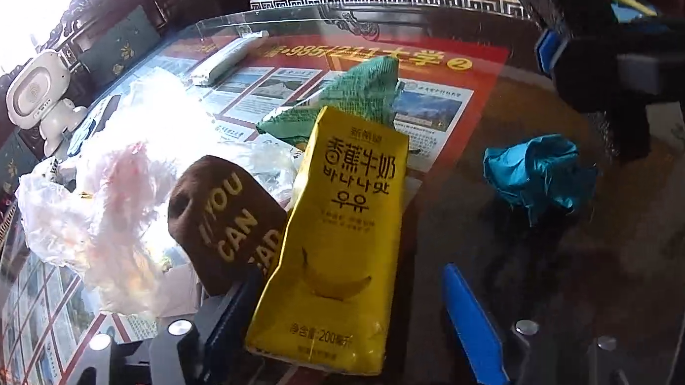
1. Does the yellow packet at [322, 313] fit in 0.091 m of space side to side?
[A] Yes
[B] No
[A] Yes
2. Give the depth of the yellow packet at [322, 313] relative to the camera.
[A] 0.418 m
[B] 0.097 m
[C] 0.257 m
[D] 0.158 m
[B] 0.097 m
